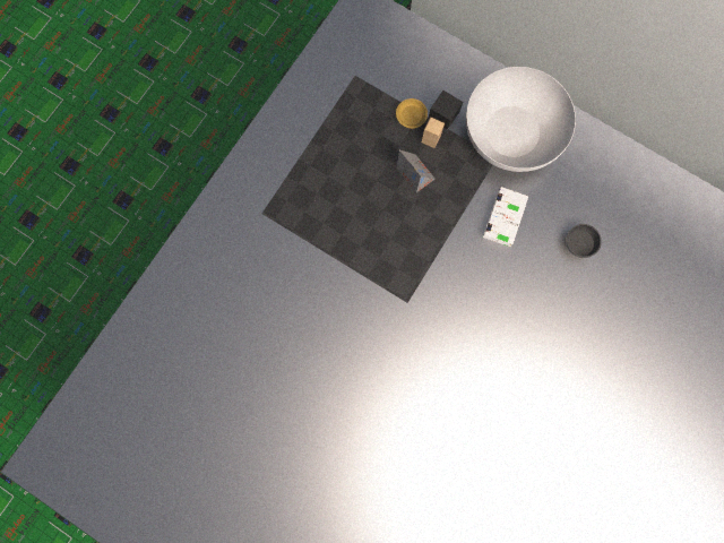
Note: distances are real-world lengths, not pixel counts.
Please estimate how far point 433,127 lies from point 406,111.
82 millimeters.
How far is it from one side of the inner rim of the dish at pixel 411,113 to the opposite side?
45 millimeters.
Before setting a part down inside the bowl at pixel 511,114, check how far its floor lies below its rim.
57 millimeters.
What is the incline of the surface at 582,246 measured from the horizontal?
0°.
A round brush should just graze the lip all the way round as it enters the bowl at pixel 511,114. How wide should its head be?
168 millimeters.
